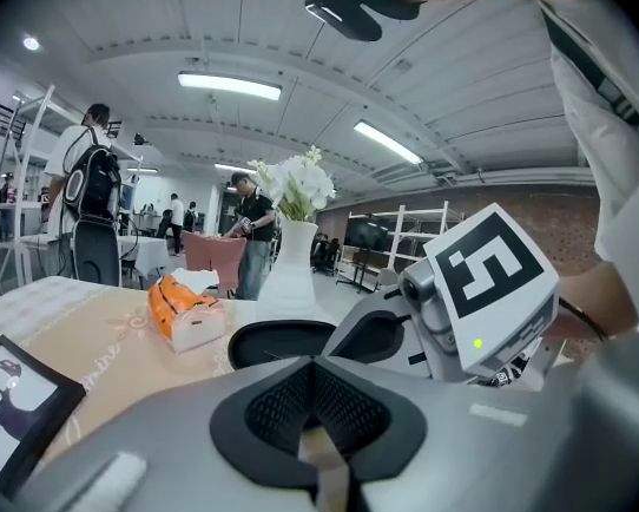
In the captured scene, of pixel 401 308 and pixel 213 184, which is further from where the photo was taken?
pixel 213 184

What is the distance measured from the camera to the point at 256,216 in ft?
5.783

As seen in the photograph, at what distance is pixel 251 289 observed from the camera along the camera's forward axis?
2.098 meters

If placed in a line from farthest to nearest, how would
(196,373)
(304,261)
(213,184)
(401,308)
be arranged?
(213,184)
(304,261)
(196,373)
(401,308)

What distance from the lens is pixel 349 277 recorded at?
512.1 cm

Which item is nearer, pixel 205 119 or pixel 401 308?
pixel 401 308

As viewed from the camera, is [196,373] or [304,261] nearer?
[196,373]

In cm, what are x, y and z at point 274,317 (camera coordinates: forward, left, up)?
(25.2, 6.8, -9.3)

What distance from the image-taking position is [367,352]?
16.8 centimetres

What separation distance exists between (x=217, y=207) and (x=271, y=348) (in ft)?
19.966

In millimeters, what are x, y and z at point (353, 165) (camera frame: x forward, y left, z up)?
(4080, -816, 2189)

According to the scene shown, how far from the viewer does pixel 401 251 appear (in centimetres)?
409.3

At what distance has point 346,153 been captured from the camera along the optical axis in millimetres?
3756

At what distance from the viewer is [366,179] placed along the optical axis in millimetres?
4567

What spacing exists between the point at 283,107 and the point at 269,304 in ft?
10.938

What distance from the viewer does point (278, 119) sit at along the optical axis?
109.20 inches

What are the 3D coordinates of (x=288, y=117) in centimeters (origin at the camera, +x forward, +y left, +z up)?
(268.0, 51.6, 242.3)

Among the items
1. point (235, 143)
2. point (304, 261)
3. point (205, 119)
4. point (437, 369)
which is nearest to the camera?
point (437, 369)

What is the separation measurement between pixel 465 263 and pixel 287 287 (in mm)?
223

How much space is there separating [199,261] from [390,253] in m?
3.461

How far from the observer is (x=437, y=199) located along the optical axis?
135.12 inches

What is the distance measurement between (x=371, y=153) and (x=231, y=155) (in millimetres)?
3716

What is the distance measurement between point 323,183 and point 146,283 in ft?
9.973
